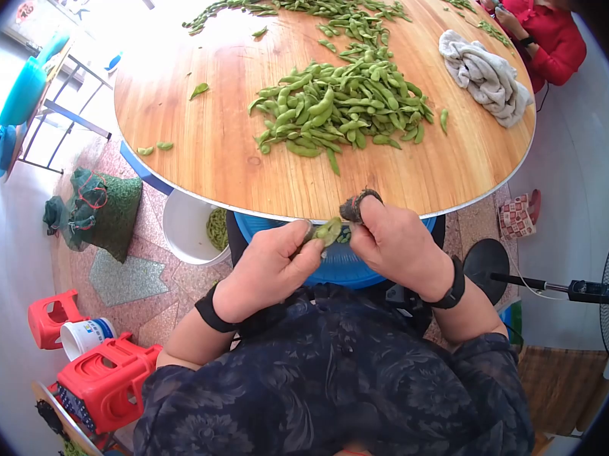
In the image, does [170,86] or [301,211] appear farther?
[170,86]

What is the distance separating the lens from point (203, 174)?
1.035ft

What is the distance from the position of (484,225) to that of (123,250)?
2045 mm

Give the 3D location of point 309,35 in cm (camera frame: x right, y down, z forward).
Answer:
(1.5, -35.9, 32.4)

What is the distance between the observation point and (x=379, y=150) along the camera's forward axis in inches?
11.84

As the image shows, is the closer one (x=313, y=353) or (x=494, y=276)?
(x=313, y=353)

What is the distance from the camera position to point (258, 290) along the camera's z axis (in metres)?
0.218

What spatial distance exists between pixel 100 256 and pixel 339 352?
1.726 metres

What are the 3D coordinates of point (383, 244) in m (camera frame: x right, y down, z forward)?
(0.076, 0.016, 0.216)

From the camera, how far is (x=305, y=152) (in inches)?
11.91

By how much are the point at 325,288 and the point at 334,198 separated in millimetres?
147

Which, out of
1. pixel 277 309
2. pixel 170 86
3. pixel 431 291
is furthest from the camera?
pixel 170 86

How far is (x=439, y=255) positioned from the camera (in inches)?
8.90

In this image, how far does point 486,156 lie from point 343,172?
0.257 m

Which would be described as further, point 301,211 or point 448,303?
point 301,211

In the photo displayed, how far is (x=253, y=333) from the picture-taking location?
0.848 feet

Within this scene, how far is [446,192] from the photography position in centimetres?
28.9

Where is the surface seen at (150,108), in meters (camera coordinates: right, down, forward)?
(-0.296, -0.235, 0.336)

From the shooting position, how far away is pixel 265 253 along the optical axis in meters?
0.217

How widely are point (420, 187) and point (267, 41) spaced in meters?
0.373

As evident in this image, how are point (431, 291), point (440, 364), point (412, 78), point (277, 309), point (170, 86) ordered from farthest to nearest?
1. point (170, 86)
2. point (412, 78)
3. point (277, 309)
4. point (431, 291)
5. point (440, 364)

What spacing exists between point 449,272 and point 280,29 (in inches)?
19.55

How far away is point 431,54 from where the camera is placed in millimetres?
306
